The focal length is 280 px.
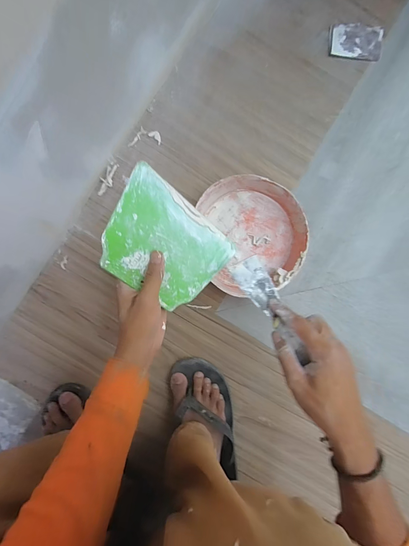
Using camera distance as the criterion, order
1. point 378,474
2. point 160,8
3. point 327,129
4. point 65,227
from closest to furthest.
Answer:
point 378,474 → point 160,8 → point 65,227 → point 327,129

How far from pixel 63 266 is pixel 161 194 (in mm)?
279

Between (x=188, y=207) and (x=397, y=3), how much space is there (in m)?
0.621

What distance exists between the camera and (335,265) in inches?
21.50

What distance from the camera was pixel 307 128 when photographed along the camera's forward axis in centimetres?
55.2

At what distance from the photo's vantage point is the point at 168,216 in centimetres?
35.0

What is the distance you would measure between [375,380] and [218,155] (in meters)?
0.544

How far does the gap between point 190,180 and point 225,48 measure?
26.7 centimetres

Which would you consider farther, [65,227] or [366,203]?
[366,203]

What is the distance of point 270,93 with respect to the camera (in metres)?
0.551

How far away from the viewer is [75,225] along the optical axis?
51.9cm

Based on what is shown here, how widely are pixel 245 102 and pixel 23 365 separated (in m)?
0.650

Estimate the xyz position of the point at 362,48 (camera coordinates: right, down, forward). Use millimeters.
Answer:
(310, -441, 550)

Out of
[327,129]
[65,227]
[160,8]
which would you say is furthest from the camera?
[327,129]

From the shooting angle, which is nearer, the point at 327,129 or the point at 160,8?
the point at 160,8

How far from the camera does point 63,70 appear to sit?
30.2 centimetres

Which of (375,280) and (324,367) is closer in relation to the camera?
(324,367)

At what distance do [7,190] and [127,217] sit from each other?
5.59 inches

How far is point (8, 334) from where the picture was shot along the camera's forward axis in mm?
510

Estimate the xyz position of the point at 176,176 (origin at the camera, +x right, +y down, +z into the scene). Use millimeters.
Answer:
(-53, -182, 528)

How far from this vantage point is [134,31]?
36.9cm

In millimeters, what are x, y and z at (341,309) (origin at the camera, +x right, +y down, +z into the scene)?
(267, 72, 546)

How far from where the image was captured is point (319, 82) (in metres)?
0.552
